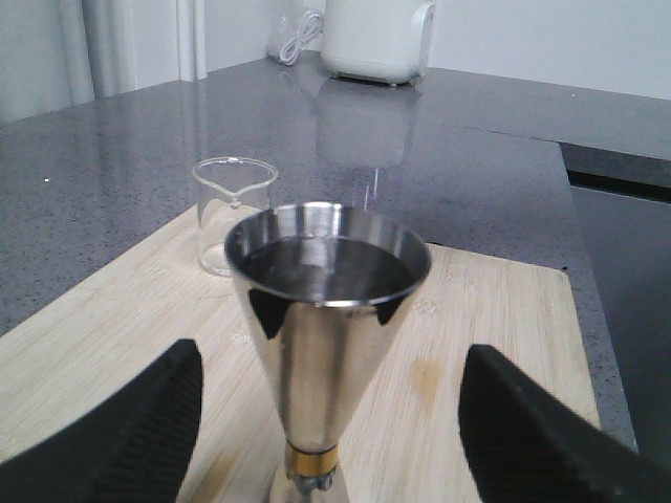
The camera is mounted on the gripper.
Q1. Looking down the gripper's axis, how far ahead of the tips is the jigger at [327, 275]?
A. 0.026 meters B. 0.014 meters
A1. A

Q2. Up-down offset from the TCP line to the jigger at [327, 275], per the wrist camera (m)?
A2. 0.013 meters up.

